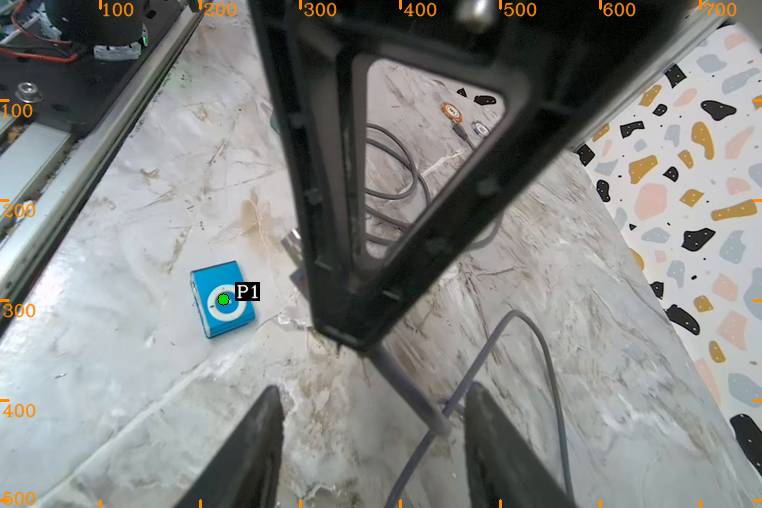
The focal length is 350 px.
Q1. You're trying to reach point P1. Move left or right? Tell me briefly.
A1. Left, no doubt.

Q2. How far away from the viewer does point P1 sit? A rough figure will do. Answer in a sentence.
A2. It's roughly 9 inches from the lens.

